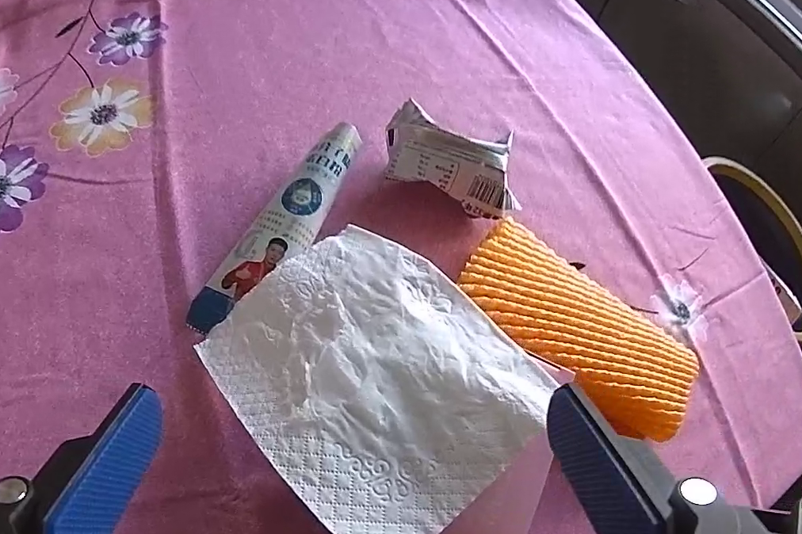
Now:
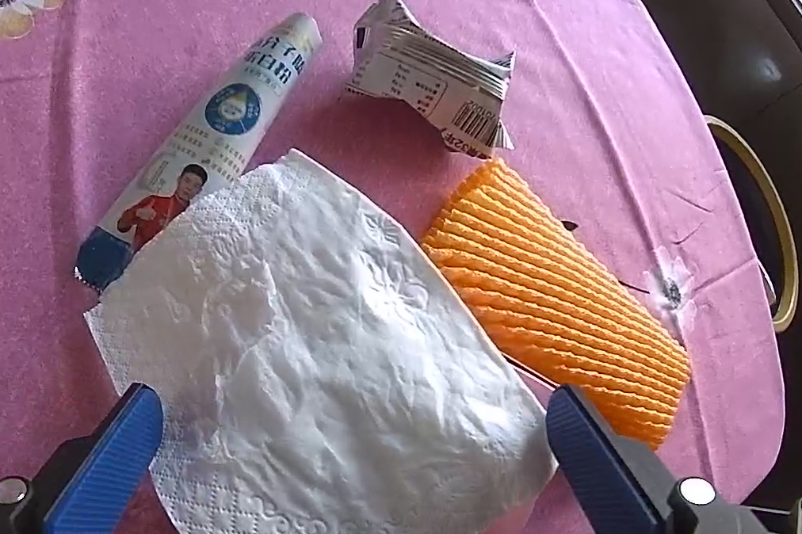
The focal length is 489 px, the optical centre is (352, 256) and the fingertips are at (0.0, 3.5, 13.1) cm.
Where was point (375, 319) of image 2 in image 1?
[414, 319]
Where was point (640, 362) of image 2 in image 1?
[646, 361]
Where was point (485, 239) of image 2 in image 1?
[499, 275]
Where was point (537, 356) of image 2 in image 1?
[551, 360]
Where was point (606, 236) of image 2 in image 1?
[613, 271]
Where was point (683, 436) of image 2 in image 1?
[709, 433]
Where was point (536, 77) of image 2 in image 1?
[540, 150]
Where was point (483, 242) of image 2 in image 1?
[497, 277]
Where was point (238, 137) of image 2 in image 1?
[308, 217]
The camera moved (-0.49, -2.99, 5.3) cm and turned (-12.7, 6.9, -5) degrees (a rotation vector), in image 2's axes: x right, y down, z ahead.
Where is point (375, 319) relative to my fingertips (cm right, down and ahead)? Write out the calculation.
Match in image 1: (414, 319)
Lens distortion: small
With the camera's turn undone = (414, 319) rotated by (12.7, -6.9, 5) degrees = (354, 213)
Parallax in y = 213 − 319 = -106 px
Pixels from centre = 213 − 256 = -43 px
Depth = (focal length × move down − pixels from centre × move ahead) / parallax = (489 × (-2.99) − (-43) × 5.3) / (-106) = (-1462.11 − (-227.9)) / (-106) = -1234.21 / (-106) = 11.6 cm
Right of the camera = (x − centre x) × depth / focal length = (375 − 352) × 11.6 / 489 = 0.5 cm
Down from the camera = (y − centre y) × depth / focal length = (319 − 256) × 11.6 / 489 = 1.5 cm
Offset = (right, down, depth) − fingertips = (0.5, 1.5, 11.6) − (0.0, 3.5, 13.1) = (0.5, -2.0, -1.5) cm
Would the fingertips close on that exact spot? no
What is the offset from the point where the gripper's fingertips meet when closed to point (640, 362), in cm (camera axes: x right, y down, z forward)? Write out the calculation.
Match in image 1: (646, 361)
Lens distortion: large, but it mostly cancels out here
With the camera's turn undone = (646, 361) rotated by (12.7, -6.9, 5) degrees = (560, 269)
Parallax in y = 269 − 362 = -93 px
Pixels from centre = 269 − 256 = 13 px
Depth = (focal length × move down − pixels from centre × move ahead) / parallax = (489 × (-2.99) − 13 × 5.3) / (-93) = (-1462.11 − 68.9) / (-93) = -1531.01 / (-93) = 16.5 cm
Right of the camera ≈ 11.3 cm
Down from the camera ≈ 4.2 cm
Offset = (right, down, depth) − fingertips = (11.3, 4.2, 16.5) − (0.0, 3.5, 13.1) = (11.3, 0.7, 3.4) cm
Would the fingertips close on that exact spot? no
